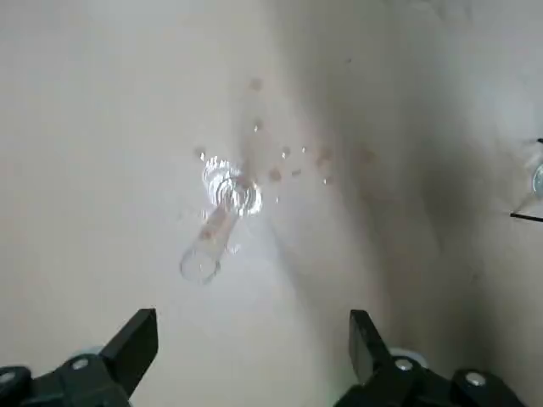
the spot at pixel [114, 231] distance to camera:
52.1 centimeters
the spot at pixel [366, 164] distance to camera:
48.4 centimeters
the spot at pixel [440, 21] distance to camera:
42.8 centimeters
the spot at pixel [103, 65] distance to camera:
45.1 centimeters
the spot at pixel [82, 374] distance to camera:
9.2 centimeters
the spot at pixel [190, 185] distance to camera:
49.7 centimeters
